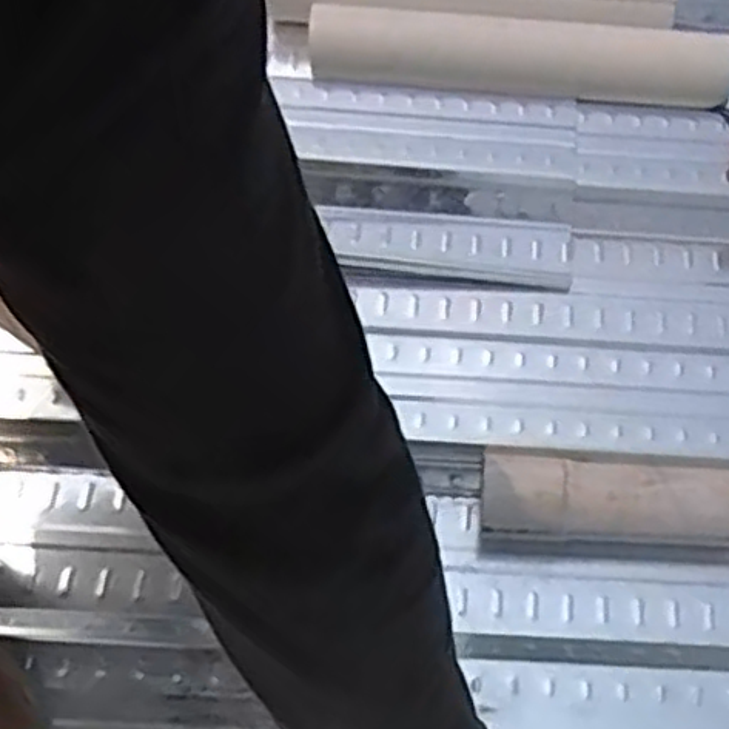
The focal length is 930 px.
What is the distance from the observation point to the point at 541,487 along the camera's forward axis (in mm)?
868

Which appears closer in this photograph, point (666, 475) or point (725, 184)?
point (666, 475)

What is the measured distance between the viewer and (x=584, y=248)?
42.96 inches

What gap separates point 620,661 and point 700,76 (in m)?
0.722

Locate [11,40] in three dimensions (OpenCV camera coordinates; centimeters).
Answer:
(-7.6, -7.0, 22.0)

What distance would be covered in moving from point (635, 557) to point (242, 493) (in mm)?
710

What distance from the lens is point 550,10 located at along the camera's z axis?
3.902 ft

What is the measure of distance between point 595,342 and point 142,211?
81.0cm

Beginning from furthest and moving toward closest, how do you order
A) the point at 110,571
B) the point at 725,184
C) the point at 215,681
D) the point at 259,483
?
the point at 725,184, the point at 110,571, the point at 215,681, the point at 259,483

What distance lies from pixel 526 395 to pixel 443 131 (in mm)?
364

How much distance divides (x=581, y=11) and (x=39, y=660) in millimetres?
955

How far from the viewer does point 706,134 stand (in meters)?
1.108

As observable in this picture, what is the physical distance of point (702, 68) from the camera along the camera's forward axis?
1124 millimetres

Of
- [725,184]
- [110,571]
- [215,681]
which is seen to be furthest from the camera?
[725,184]

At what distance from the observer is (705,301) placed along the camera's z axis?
1.045 m

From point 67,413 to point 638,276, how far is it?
25.35 inches

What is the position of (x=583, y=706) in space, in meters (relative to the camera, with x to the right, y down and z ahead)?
(0.196, 0.307, 0.794)

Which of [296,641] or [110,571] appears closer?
[296,641]

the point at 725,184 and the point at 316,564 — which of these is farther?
the point at 725,184

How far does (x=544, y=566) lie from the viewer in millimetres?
920

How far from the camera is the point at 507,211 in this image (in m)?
1.103

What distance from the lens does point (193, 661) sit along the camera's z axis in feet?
2.756

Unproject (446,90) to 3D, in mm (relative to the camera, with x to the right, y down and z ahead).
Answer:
(103, -332, 1155)
